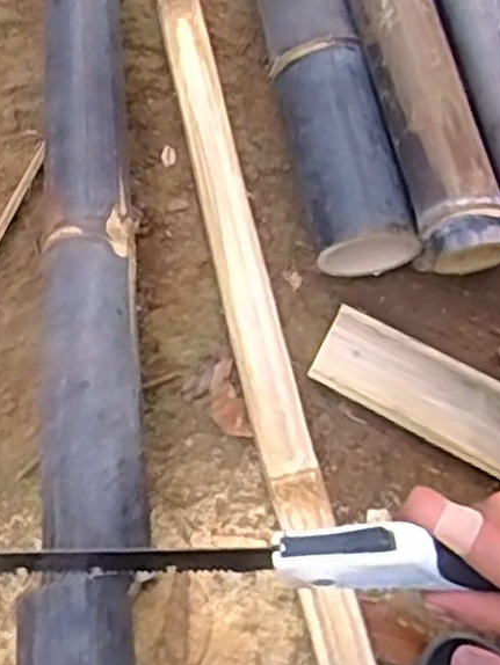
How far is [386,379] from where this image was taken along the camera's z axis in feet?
2.175

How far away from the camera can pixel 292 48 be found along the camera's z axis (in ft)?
2.185

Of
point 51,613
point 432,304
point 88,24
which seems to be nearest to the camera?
point 51,613

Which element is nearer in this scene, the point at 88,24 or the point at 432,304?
the point at 88,24

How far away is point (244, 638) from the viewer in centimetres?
59.0

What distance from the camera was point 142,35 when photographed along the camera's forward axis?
2.425 feet

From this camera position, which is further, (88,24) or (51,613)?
(88,24)

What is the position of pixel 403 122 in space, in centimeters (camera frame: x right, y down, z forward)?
(11.2, -15.9, 61.9)

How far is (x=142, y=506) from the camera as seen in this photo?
466mm

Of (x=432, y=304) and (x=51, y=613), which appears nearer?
(x=51, y=613)

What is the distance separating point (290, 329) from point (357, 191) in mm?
122

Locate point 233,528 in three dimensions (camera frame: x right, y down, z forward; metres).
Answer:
(-0.015, 0.142, 0.611)

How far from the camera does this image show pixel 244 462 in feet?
2.055

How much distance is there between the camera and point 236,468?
0.626 m

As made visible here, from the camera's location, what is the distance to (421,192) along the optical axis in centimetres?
61.3

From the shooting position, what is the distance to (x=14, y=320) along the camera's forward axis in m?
0.626

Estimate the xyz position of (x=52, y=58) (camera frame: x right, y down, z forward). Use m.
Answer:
(-0.153, -0.213, 0.604)

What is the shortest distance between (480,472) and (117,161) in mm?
358

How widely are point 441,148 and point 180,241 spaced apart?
0.713ft

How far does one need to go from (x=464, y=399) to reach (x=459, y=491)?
7.0 centimetres

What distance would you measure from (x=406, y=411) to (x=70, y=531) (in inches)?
11.96

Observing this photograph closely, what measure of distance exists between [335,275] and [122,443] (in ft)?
0.890

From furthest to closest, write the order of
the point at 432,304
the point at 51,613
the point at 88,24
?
1. the point at 432,304
2. the point at 88,24
3. the point at 51,613
